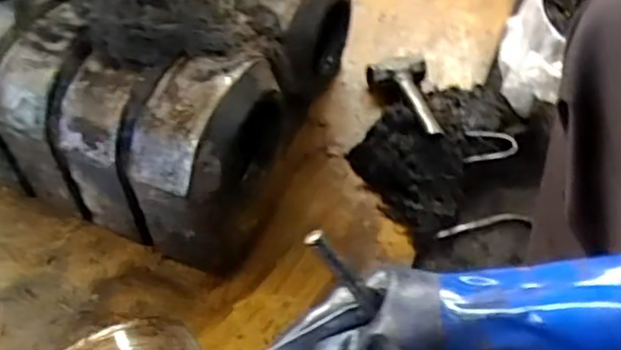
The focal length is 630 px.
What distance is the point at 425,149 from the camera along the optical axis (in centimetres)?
91.4

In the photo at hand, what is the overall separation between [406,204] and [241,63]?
31.2cm

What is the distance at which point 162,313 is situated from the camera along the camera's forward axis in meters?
0.804

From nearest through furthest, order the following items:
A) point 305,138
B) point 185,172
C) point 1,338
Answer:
point 185,172 < point 1,338 < point 305,138

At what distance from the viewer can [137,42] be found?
717 mm

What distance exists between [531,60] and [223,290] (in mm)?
532

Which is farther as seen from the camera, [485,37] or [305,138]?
[485,37]

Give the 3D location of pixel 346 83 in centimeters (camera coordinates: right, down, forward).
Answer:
(6.3, -15.9, 108.9)

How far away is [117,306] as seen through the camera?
0.808 m

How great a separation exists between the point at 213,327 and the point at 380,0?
75.1 centimetres

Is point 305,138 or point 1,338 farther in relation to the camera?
point 305,138

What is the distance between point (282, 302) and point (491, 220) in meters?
0.322

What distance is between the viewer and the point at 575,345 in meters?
0.335

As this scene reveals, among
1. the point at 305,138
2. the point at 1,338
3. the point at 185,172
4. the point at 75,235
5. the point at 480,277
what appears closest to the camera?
the point at 480,277

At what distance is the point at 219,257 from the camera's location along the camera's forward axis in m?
0.837

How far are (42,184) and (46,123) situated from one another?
138 millimetres

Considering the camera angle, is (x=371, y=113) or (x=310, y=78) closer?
(x=310, y=78)

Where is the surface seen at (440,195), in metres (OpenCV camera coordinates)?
(0.182, 0.028, 0.885)

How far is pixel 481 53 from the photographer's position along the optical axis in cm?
112.4

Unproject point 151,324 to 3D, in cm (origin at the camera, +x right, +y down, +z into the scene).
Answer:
(-14.0, 13.2, 55.7)

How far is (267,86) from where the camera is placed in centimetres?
77.5

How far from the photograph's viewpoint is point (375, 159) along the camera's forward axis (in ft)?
3.043

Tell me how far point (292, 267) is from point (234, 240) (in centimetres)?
8.8
